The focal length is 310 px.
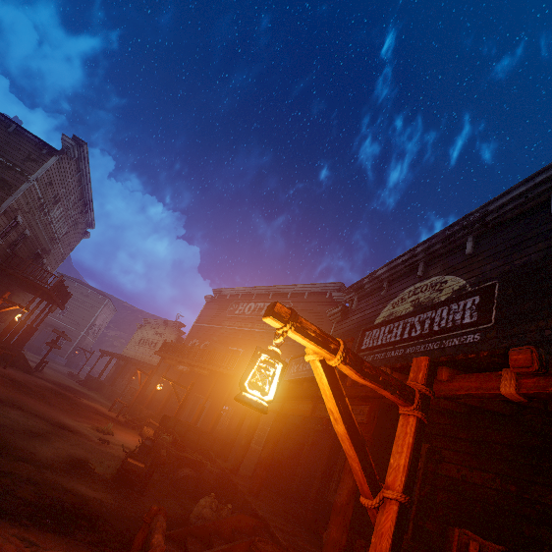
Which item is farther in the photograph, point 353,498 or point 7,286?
point 7,286

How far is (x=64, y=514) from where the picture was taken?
16.2ft

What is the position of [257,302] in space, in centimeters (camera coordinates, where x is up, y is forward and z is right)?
(-224, 2580, -148)

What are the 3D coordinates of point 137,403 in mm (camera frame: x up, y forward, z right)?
(-9371, 22563, -10138)

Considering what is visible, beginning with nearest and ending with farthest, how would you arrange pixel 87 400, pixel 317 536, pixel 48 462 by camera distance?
pixel 317 536 < pixel 48 462 < pixel 87 400

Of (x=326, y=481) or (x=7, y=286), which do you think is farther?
(x=7, y=286)

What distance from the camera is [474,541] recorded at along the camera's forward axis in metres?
3.26

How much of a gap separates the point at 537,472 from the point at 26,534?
678 centimetres

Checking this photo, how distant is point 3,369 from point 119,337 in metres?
63.9

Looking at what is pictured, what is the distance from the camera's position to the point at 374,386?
2462 mm

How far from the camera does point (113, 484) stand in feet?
23.9

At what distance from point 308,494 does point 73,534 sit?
23.4 ft

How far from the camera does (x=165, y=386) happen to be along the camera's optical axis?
86.9 ft

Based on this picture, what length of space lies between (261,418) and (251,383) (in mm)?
17934

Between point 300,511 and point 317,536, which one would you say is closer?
point 317,536

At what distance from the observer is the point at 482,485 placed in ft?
14.9

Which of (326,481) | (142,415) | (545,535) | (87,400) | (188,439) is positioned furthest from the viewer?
(87,400)

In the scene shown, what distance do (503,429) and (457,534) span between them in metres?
2.10

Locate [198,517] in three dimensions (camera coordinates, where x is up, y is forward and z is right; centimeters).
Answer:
(-524, 657, -166)

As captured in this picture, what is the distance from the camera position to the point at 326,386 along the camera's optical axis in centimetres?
239

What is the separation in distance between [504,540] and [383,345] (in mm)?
5279

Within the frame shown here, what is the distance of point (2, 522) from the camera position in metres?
4.03

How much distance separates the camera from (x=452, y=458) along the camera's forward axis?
5.23 metres
